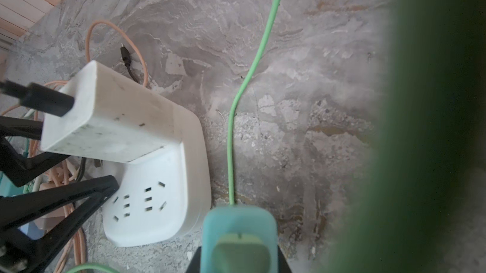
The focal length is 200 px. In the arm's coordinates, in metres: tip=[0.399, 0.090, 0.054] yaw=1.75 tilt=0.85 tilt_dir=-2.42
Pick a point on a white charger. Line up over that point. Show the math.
White charger: pixel (124, 126)
Spot straight below the gripper: (228, 256)
Gap right in the image ≈ -0.042 m
Gap up in the image ≈ 0.058 m
Image right, in the arm's axes = (cos(yaw), sin(yaw)) = (cos(1.75), sin(1.75)) = (-0.178, 0.984)
Image up, in the arm's axes = (-sin(yaw), cos(yaw)) = (-0.984, -0.178)
Move = gap right · image right + gap up · image up = -0.042 · (-0.178, 0.984) + 0.058 · (-0.984, -0.178) = (-0.050, -0.052) m
Target = tip + move = (0.399, 0.090) + (-0.050, -0.052) = (0.349, 0.038) m
Distance to move = √((-0.050)² + (-0.052)²) = 0.072 m
Lined up before moving (within 0.02 m)? 0.072 ≥ 0.02, so no
